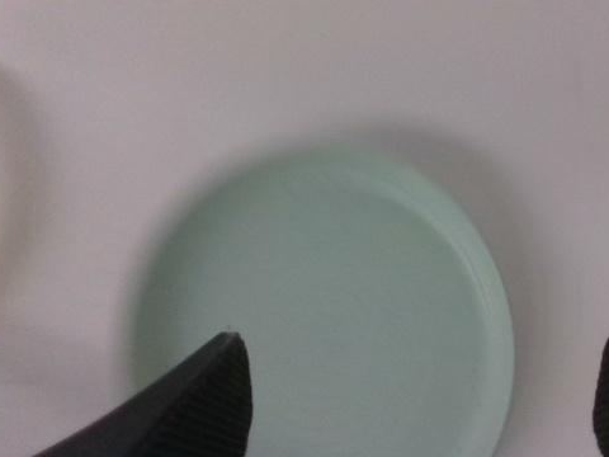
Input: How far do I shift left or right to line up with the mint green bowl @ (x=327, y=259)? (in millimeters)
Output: 36 mm to the left
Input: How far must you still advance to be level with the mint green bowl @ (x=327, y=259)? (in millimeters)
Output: roughly 151 mm
